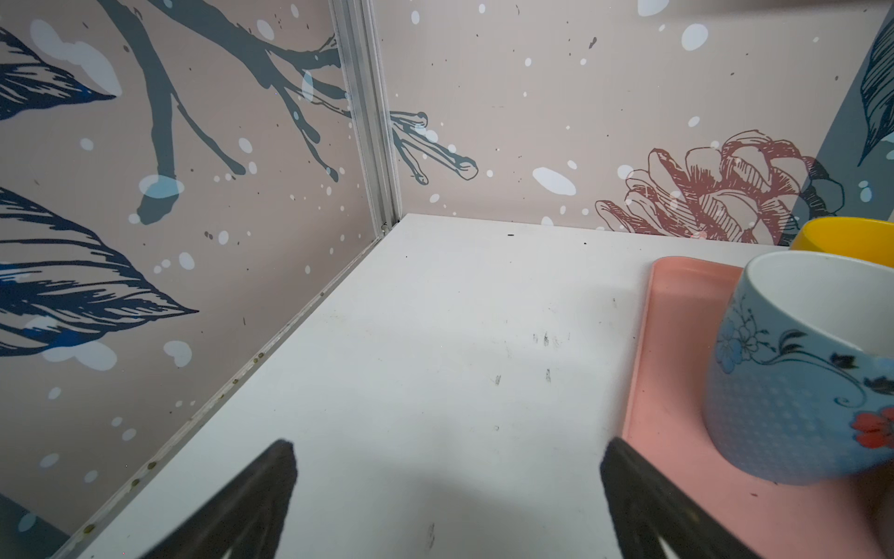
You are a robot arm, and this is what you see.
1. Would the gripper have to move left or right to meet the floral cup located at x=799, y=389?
Right
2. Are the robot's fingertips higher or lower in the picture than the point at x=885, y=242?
Lower
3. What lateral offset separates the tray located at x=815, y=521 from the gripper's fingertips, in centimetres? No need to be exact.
Right 19 centimetres
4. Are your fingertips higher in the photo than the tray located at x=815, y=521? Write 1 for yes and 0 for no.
1
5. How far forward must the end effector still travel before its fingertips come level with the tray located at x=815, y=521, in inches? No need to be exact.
Around 1 inch
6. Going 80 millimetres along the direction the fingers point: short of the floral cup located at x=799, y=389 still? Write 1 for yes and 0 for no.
0
